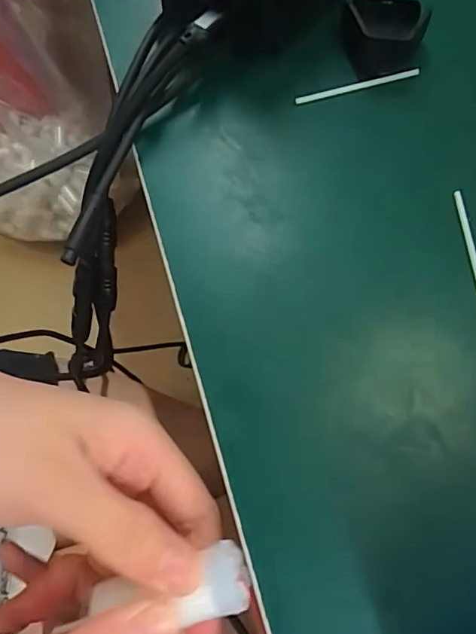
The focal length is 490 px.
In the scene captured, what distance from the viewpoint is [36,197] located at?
895 millimetres

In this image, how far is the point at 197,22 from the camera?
0.210 m

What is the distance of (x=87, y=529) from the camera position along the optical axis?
14.8 centimetres

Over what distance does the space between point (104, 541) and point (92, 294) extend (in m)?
0.132

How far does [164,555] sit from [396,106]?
22.6 cm

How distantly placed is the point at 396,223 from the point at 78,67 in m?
0.735

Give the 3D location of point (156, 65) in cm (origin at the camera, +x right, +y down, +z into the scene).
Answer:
(-3.6, -11.1, 22.0)

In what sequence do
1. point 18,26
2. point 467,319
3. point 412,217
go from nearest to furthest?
point 412,217 < point 467,319 < point 18,26

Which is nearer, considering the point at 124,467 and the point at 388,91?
the point at 124,467

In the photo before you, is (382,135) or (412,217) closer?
(382,135)

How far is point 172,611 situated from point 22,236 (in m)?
0.949

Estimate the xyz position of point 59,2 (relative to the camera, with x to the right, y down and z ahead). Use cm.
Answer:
(-27.9, -49.4, 77.8)

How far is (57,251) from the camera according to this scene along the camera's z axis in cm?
104.6

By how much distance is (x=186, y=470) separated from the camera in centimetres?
18.1

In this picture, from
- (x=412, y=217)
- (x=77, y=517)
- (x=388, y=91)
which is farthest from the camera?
(x=412, y=217)

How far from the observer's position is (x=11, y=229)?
37.98 inches

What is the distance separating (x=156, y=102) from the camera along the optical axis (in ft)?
0.718

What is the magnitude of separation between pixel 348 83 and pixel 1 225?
891mm

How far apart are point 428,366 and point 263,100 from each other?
0.777 feet

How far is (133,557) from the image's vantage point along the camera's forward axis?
15.0cm

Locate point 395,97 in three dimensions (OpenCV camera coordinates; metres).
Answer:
(0.077, -0.107, 0.241)

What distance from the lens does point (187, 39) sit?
0.208 metres

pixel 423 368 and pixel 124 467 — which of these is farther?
pixel 423 368
